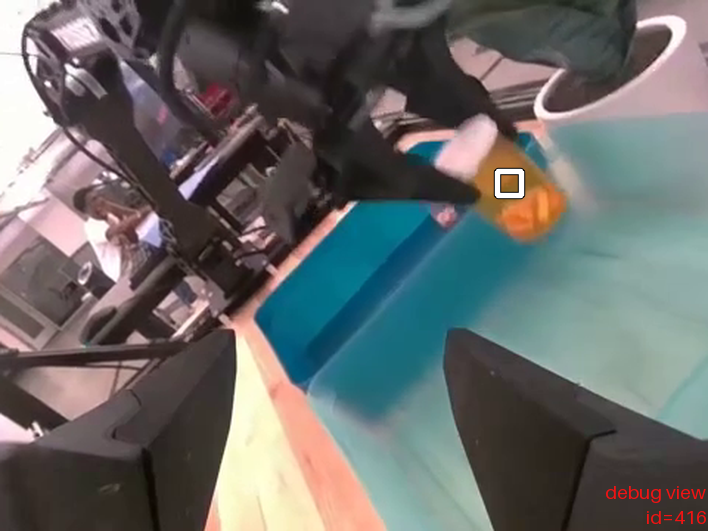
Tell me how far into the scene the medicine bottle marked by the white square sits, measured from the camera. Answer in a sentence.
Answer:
The medicine bottle marked by the white square sits about 26.0cm away.
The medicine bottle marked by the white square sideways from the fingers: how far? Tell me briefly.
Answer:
Something like 10.7cm right.
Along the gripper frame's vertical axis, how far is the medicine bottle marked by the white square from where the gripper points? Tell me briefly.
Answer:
About 0.9cm up.
